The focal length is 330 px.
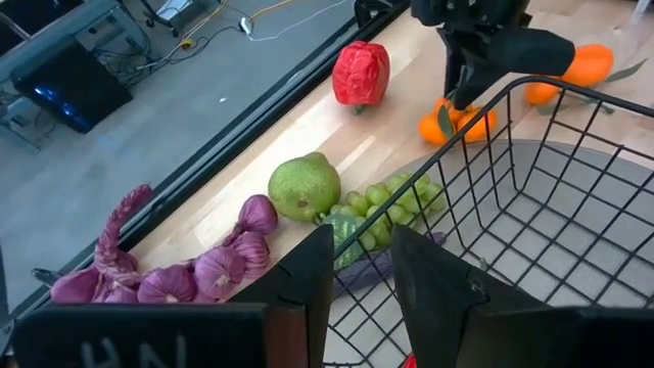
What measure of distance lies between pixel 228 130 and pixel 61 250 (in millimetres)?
1200

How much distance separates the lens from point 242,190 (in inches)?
18.37

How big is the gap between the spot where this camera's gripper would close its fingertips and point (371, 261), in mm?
214

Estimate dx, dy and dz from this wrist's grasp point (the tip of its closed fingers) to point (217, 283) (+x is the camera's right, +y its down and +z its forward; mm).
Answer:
(-116, 71, 200)

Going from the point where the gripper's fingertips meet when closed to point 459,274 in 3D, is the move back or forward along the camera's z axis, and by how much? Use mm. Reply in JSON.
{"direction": "back", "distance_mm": 39}

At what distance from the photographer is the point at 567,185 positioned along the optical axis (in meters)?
0.331

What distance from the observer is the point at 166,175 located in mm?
2020

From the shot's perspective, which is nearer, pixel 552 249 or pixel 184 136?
pixel 552 249

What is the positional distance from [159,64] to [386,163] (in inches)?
125.77

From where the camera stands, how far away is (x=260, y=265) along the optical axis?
35.3cm

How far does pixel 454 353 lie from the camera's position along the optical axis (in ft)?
0.210

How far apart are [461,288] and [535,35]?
286mm

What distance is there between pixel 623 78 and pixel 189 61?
3035mm

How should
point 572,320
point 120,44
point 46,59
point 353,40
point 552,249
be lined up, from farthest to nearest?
point 120,44, point 46,59, point 353,40, point 552,249, point 572,320

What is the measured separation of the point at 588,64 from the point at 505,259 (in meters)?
0.243

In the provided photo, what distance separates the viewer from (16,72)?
2313 millimetres

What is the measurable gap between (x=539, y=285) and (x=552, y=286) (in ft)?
0.033

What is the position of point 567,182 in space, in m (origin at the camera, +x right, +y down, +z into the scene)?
(0.242, -0.005, 0.333)

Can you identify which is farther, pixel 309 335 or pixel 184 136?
pixel 184 136

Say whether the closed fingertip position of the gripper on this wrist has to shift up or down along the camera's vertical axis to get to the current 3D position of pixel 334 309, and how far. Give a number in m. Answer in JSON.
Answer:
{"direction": "down", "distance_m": 0.103}

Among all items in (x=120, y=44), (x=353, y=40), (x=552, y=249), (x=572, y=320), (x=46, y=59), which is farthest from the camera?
(x=120, y=44)

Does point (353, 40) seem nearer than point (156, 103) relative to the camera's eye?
Yes

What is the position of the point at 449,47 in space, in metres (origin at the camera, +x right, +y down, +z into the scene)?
(0.131, -0.154, 0.362)

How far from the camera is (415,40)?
1.765 ft

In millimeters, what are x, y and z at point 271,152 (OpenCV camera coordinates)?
(-87, -51, 492)

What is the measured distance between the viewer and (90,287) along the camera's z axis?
1.244 feet

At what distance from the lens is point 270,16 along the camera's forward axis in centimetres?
284.9
